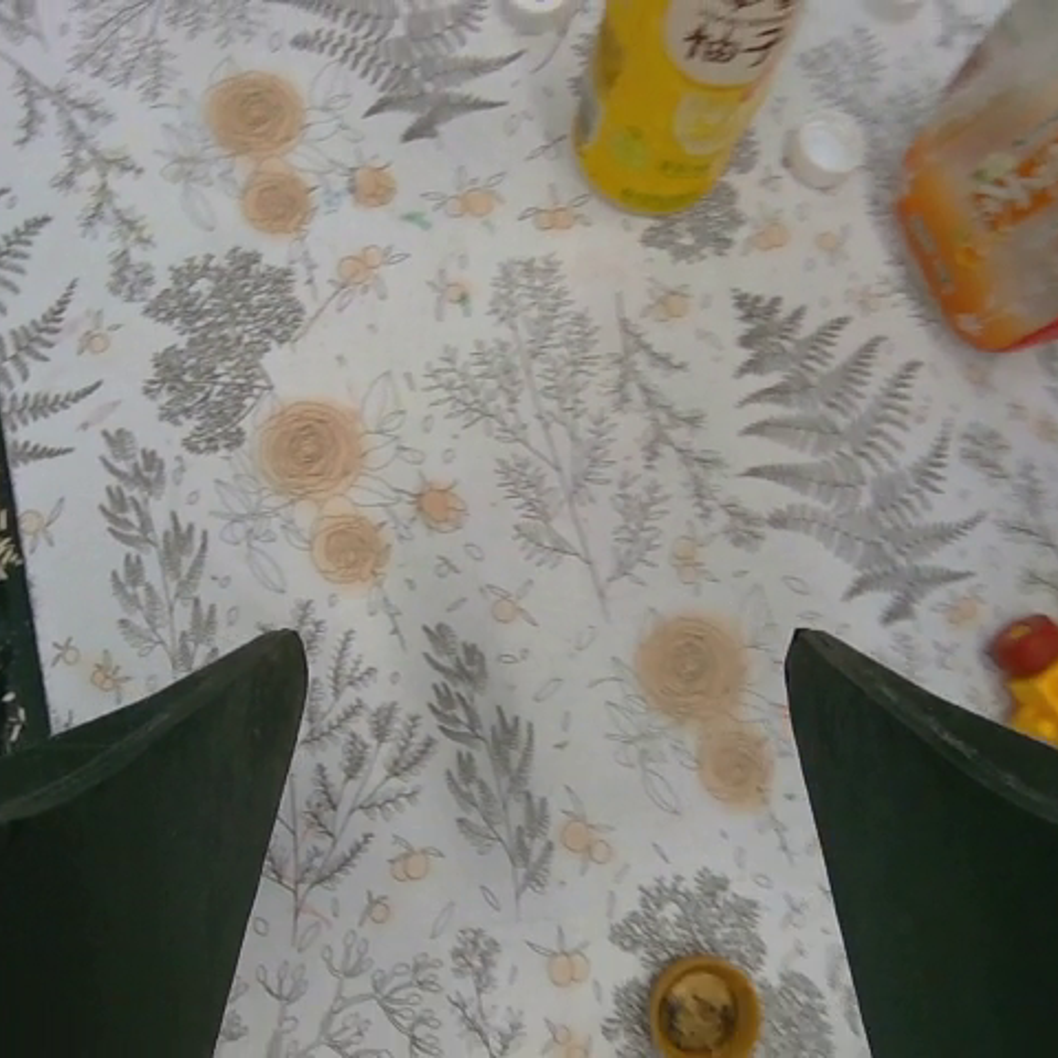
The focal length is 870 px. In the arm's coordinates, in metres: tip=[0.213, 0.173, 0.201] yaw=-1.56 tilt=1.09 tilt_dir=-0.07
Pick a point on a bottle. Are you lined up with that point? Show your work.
Bottle: at (677, 78)
Where the gripper would land if lowered vertically: (474, 691)
Offset right in the image ≈ 0.058 m
Offset up in the image ≈ 0.204 m
Image right, in the arm's axes = (cos(yaw), sin(yaw)) = (cos(-1.56), sin(-1.56)) = (0.011, -1.000)
Image up, in the arm's axes = (-sin(yaw), cos(yaw)) = (1.000, 0.011)
Move = offset right × image right + offset up × image up = 0.058 × (0.011, -1.000) + 0.204 × (1.000, 0.011) = (0.205, -0.056) m
New position = tip + move = (0.213, 0.173) + (0.205, -0.056) = (0.418, 0.117) m
Length of the move = √(0.205² + (-0.056)²) = 0.213 m
Lined up (within 0.02 m)? 0.213 ≥ 0.02, so no
